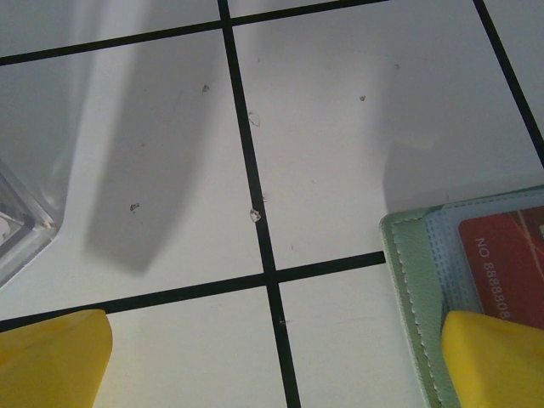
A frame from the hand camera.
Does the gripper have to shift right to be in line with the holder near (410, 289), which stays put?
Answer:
Yes.
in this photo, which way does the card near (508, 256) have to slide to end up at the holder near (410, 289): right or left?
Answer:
Left.
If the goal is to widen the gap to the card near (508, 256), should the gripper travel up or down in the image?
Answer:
Down.
